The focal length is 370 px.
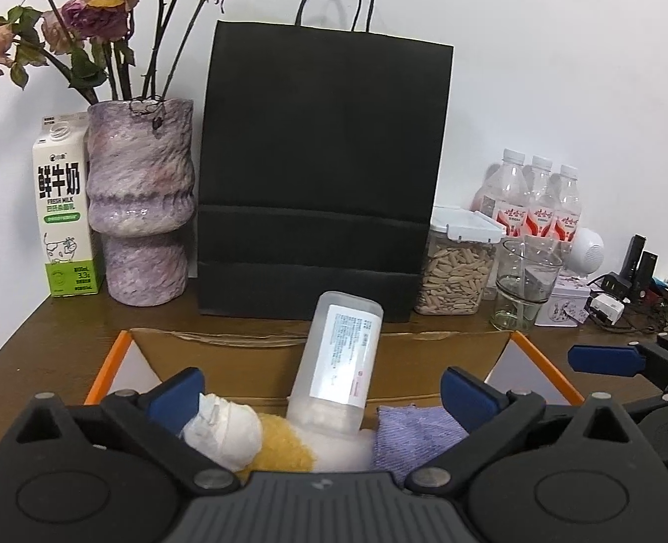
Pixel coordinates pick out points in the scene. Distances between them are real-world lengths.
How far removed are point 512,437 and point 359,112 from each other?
0.35m

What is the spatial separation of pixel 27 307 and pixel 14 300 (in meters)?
0.04

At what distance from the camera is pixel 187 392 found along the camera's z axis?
0.12 m

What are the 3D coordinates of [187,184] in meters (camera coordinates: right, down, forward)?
(-0.165, -0.099, 0.389)

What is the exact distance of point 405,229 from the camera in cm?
40.4

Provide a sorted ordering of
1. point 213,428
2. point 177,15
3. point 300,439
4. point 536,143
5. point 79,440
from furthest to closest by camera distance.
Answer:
1. point 536,143
2. point 177,15
3. point 300,439
4. point 213,428
5. point 79,440

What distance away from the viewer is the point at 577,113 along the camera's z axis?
484 millimetres

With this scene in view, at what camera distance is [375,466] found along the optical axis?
0.18 metres

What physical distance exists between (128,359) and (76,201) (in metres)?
0.26

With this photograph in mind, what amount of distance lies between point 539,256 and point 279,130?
1.353ft

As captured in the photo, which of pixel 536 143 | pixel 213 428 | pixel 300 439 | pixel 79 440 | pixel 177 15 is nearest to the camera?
pixel 79 440

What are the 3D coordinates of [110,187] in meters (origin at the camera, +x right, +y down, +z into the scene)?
(-0.232, -0.089, 0.330)

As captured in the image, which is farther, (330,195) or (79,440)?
(330,195)

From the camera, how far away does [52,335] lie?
0.32 metres

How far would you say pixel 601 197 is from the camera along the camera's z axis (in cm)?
55.5

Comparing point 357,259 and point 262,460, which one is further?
point 357,259

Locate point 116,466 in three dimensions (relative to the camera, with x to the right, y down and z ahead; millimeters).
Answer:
(-41, 37, 54)

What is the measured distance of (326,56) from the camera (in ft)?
1.09

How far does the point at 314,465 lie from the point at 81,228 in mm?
394

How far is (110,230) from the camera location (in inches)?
13.62

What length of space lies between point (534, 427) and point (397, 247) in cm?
34.0

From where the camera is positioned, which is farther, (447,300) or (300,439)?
(447,300)

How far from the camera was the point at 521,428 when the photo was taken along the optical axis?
7.4 centimetres
